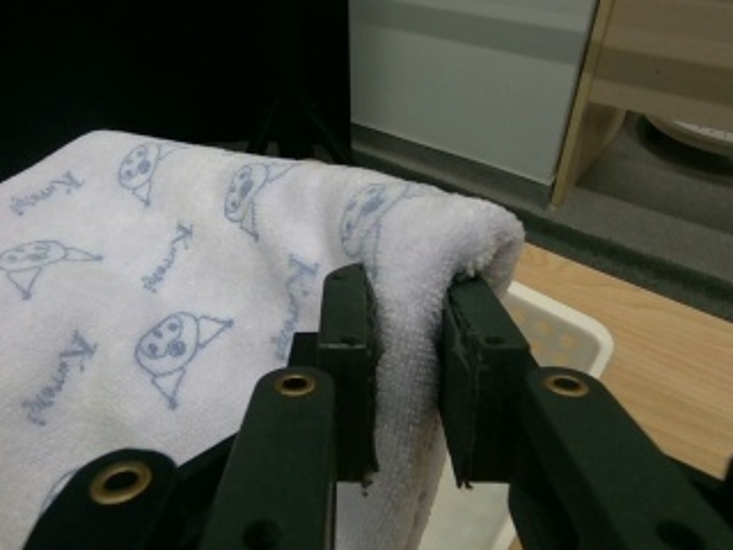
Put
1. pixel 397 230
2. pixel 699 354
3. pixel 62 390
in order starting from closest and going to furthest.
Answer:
pixel 397 230, pixel 62 390, pixel 699 354

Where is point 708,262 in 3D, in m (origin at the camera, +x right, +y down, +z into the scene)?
(0.847, -0.031, 1.241)

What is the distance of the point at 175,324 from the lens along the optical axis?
5.01 inches

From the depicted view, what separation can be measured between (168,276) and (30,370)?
0.137 ft

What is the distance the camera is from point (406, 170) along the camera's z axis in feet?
5.235

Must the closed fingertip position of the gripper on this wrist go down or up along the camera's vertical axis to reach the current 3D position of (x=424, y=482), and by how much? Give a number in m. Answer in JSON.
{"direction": "down", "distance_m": 0.033}

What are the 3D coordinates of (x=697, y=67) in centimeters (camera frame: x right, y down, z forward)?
(71.0, -44.6, 107.5)

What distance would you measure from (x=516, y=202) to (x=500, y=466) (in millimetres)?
1466

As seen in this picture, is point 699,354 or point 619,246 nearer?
point 699,354

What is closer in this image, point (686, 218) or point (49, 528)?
point (49, 528)

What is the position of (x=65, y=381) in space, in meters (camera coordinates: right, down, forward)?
(-0.076, 0.027, 0.124)

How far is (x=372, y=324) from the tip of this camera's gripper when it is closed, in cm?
2.0

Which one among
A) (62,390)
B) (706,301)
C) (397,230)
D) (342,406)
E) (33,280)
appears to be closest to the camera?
(342,406)

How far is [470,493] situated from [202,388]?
0.730 feet

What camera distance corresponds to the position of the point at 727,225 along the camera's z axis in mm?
1341

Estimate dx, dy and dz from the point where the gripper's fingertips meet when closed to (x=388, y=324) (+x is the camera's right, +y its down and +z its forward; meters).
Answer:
(-0.003, 0.003, -0.020)

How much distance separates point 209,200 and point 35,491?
0.305ft

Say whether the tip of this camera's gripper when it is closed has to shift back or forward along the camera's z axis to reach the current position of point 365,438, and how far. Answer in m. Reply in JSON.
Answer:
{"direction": "back", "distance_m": 0.033}

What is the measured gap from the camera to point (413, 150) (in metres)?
1.612

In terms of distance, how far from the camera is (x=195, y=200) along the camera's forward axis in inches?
6.48

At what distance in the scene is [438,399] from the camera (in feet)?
0.301

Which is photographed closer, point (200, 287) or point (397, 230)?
point (397, 230)

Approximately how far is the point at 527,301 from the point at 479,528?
126 millimetres

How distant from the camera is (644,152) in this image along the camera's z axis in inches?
63.95

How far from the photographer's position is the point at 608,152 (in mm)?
1636

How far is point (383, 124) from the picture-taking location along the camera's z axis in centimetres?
162.5

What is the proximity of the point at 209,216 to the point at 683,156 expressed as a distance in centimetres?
181.4
